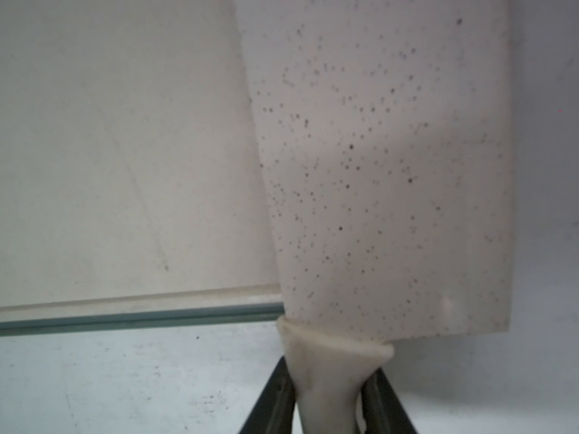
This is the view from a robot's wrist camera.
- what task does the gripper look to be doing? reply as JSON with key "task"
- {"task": "holding an off-white flared piece against or near a speckled panel, exact purpose unclear"}
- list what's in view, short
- speckled white panel, off-white flared piece, dark gripper fingers, pale board, grey-green strip, white surface
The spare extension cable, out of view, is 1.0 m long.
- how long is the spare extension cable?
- The spare extension cable is 1.0 m long.
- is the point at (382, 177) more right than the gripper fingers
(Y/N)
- Y
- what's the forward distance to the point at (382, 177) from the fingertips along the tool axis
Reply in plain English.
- The gripper's remaining advance to be level with the point at (382, 177) is 0.005 m.
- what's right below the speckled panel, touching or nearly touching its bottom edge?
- a whitish flared piece
